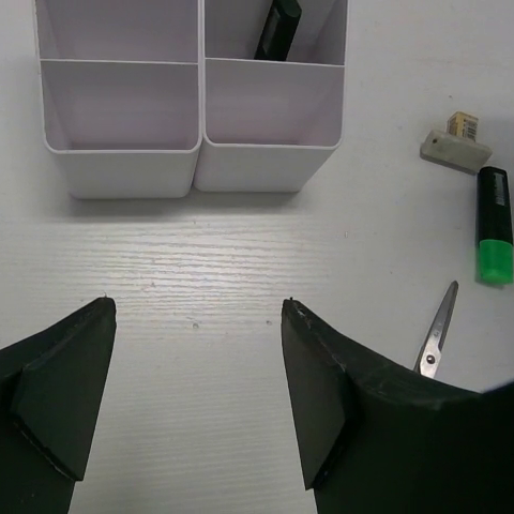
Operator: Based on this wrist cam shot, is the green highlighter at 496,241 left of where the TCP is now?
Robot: no
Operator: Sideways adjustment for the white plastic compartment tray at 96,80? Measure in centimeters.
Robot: left: 6.6 centimeters
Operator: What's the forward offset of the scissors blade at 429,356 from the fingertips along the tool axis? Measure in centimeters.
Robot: 6.5 centimeters
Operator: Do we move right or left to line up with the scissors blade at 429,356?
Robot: right
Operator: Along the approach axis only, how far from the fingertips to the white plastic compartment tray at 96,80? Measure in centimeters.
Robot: 16.5 centimeters
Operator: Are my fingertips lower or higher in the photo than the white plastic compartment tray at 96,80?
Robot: lower
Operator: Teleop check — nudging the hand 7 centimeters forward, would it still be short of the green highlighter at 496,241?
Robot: yes
